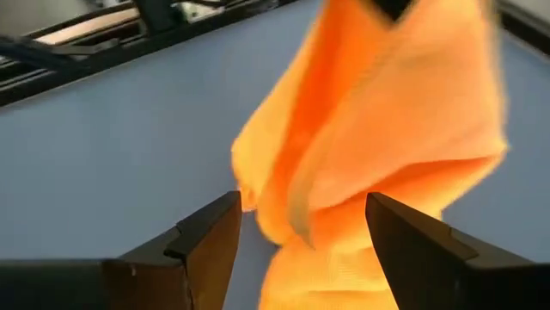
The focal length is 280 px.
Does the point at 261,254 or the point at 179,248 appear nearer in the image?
the point at 179,248

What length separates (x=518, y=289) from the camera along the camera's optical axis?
0.151ft

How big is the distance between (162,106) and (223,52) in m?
0.13

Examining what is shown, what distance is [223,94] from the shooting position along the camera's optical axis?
0.37 m

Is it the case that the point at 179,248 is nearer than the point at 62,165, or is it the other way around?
the point at 179,248

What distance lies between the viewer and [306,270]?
204 mm

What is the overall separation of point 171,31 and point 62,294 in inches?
19.01

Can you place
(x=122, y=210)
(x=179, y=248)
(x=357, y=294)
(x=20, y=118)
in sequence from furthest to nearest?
(x=20, y=118), (x=122, y=210), (x=357, y=294), (x=179, y=248)

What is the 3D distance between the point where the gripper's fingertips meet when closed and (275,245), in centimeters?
14.2

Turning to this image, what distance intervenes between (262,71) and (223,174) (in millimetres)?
169

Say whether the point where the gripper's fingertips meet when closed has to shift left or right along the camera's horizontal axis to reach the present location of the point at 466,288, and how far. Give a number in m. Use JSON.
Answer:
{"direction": "right", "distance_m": 0.029}

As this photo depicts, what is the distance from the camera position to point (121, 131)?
353 mm

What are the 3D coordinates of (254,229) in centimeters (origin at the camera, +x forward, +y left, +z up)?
(25.2, 1.9, -6.6)

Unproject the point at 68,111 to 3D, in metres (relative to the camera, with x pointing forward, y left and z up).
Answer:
(0.393, 0.297, 0.064)

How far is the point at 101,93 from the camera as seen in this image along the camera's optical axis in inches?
16.05

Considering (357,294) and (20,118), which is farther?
(20,118)

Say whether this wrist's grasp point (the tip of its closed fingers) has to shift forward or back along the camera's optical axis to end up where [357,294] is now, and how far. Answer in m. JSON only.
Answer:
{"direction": "forward", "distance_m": 0.091}

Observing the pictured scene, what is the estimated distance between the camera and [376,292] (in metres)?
0.20

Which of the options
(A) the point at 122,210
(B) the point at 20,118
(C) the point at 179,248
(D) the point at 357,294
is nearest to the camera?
(C) the point at 179,248

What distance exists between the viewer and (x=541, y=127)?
0.863 ft

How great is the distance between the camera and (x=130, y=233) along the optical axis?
0.868 ft

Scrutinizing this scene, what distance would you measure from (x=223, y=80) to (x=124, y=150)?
6.14 inches

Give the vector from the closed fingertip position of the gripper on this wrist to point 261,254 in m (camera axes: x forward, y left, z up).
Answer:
(0.128, 0.023, -0.065)

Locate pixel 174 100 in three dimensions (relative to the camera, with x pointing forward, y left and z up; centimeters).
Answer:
(37.4, 13.7, 7.6)

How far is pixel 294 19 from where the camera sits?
46.0 cm

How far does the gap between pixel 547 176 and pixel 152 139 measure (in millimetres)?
397

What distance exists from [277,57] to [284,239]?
0.28 meters
